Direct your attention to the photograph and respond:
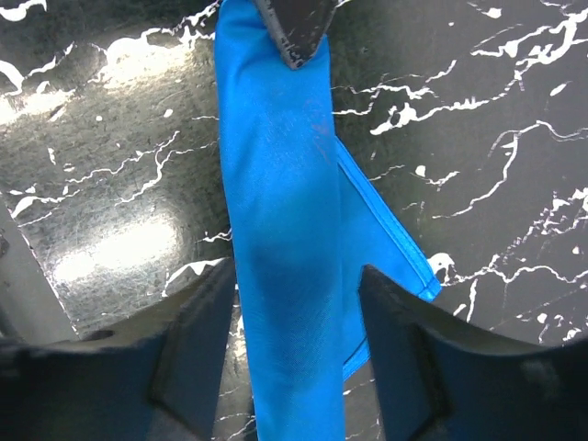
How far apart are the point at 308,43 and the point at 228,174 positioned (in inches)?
2.45

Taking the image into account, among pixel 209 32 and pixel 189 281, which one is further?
pixel 189 281

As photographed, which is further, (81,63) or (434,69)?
(434,69)

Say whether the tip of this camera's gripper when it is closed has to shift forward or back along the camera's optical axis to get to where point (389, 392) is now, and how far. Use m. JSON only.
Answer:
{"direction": "back", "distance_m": 0.050}

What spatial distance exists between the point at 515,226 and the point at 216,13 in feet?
0.667

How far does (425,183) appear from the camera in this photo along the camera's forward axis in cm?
19.9

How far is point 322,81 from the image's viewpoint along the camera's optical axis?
6.28 inches

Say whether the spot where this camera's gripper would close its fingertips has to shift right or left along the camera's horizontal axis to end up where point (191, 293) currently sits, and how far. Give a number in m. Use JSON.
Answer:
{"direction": "left", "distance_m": 0.030}

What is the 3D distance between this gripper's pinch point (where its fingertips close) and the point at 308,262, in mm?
18

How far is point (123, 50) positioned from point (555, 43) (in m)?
0.226

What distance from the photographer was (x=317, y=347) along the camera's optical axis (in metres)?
0.173

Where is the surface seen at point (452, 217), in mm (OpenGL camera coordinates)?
(89, 4, -207)

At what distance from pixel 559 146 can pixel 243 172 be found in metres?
0.191

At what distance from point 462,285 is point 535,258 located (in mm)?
53

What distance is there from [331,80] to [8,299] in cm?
18.7

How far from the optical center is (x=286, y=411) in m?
0.176

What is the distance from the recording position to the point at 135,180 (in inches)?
6.65

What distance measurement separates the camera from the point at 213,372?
0.115 m

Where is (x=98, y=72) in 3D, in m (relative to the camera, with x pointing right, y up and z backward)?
(-0.088, 0.067, -0.157)

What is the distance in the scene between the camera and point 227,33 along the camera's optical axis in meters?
0.145

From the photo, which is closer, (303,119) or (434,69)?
(303,119)

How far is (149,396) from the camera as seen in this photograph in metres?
0.068

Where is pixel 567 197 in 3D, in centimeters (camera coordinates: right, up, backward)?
(16.8, 1.7, -22.1)

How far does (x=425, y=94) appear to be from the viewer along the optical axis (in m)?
0.189

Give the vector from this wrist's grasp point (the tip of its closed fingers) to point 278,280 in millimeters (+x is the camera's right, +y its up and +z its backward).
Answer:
(-7, -6, -16)
